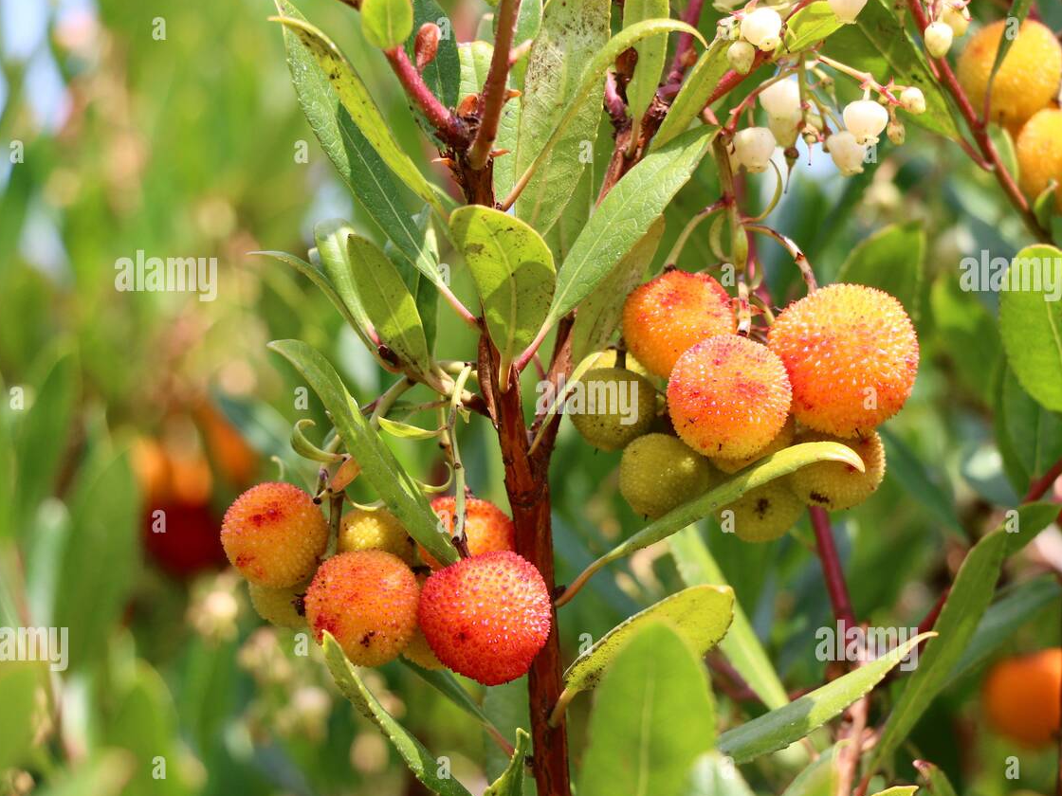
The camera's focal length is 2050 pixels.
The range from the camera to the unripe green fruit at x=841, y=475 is 0.323 metres.
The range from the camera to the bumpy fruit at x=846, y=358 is 0.310 metres.
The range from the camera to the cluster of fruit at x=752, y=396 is 0.303 metres.
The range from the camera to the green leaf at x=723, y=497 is 0.302 metres.
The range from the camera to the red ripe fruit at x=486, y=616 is 0.293 metres.
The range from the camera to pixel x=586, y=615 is 0.455 metres.
